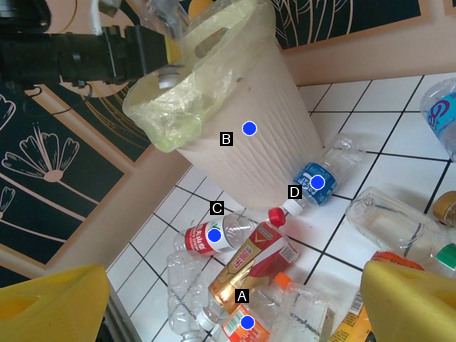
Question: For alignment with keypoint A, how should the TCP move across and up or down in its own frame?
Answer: 2.3 cm to the right and 26.0 cm down

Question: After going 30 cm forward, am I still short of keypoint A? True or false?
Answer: False

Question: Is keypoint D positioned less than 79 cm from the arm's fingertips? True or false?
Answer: True

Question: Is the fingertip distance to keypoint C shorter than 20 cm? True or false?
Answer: False

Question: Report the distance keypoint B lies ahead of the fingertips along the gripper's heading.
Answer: Approx. 32.3 cm

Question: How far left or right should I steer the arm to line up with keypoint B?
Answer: 2.8 cm to the right

